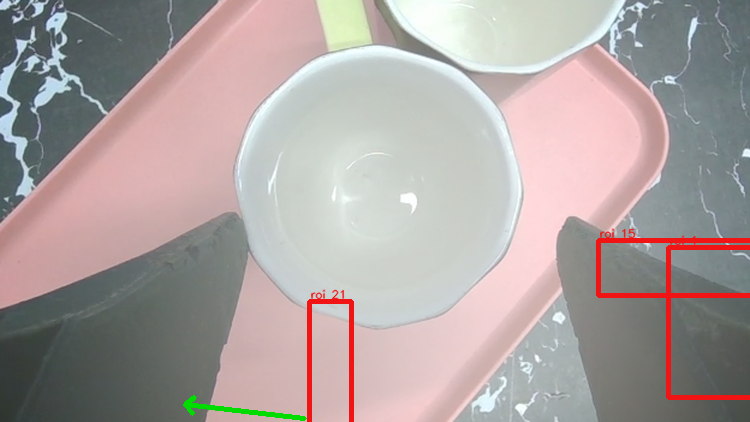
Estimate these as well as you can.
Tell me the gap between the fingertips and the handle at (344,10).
Roughly 2.8 inches

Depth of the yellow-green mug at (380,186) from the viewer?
Roughly 6.0 inches

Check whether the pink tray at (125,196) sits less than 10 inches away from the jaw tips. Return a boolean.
True

